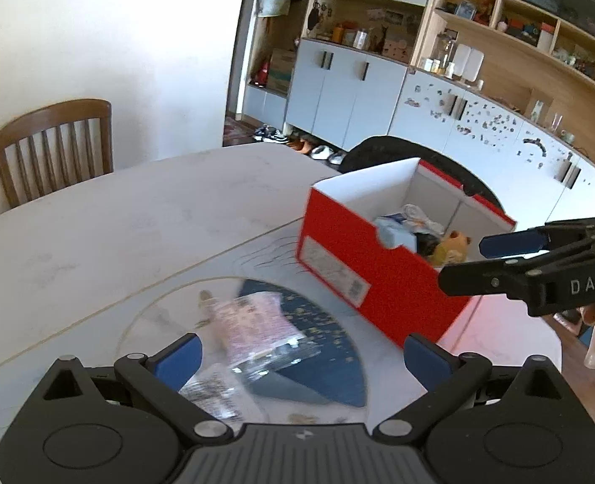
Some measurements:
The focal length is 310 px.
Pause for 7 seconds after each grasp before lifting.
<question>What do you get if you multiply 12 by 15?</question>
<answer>Multiplying 12 by 15 gives 180.</answer>
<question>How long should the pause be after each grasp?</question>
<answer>The pause should be 7 seconds.</answer>
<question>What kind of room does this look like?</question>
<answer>A home dining area with cabinets</answer>
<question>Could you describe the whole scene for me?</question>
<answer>A black gripper with blue pads reaches over a pale table where clear plastic packets, one of them pinkish, lie on a round patterned area. An open red box holding assorted small items sits to the right, and a second black gripper pokes in from the right edge. Behind the table are a wooden chair, white cabinets, wooden shelves and some shoes on the floor.</answer>
<question>What's the depth of pixel (213, 228) in this frame? No need to be exact. Answer in a sentence.</question>
<answer>I'd estimate 43 centimetres.</answer>
<question>How far into the scene is the pink packet located at (250, 323), counting from the camera? No need to be exact. Answer in a sentence.</question>
<answer>I'd say 27 centimetres.</answer>
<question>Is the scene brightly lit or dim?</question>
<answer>Brightly lit, with soft light</answer>
